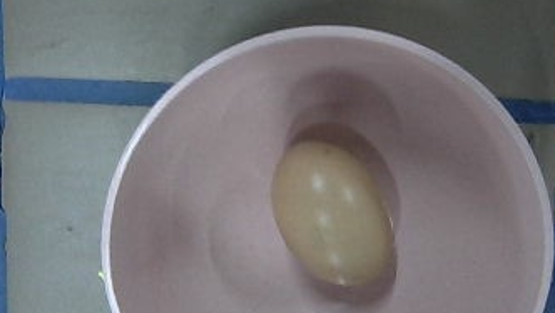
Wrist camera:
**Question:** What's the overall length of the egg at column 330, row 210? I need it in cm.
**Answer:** ~5.7 centimetres

